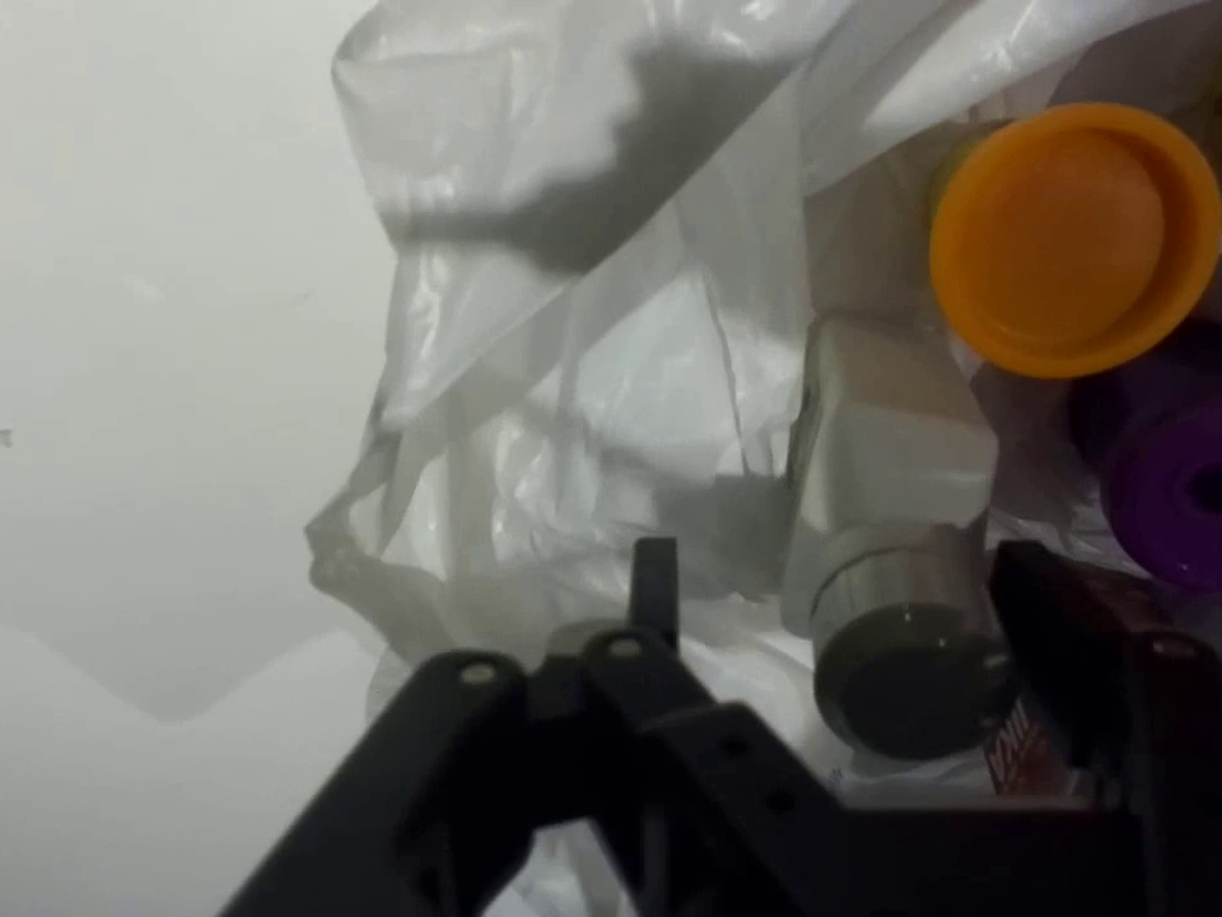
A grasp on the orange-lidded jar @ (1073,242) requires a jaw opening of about 50mm.
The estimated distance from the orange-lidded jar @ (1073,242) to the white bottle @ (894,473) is 57mm.
